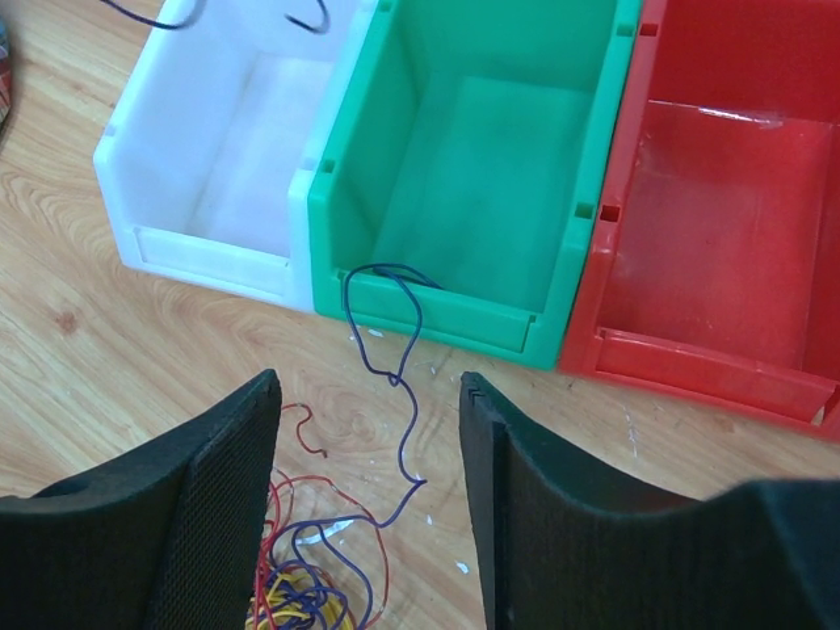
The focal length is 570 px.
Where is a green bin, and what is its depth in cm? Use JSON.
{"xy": [454, 190], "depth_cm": 32.2}
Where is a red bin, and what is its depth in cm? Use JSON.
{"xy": [764, 307], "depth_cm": 27.3}
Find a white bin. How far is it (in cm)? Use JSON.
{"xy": [219, 125], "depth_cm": 35.6}
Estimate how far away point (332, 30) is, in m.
0.34
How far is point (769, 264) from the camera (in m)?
0.28
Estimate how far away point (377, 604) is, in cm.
27.1
